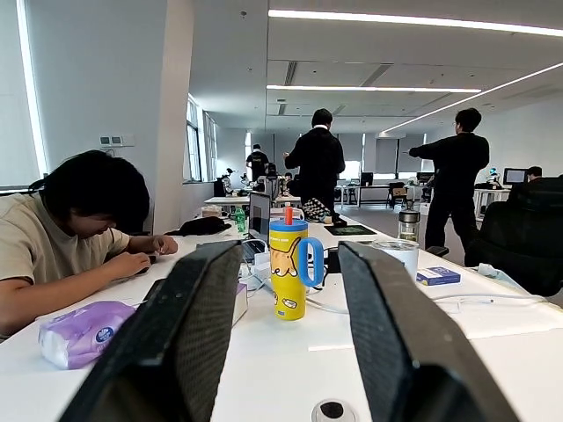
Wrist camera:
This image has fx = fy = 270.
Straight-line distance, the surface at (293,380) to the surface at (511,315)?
I'd say 50.6 centimeters.
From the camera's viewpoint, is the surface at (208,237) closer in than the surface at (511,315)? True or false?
false
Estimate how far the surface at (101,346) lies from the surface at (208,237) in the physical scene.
About 87.6 centimeters.
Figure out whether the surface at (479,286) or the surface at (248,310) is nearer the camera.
Should be the surface at (248,310).
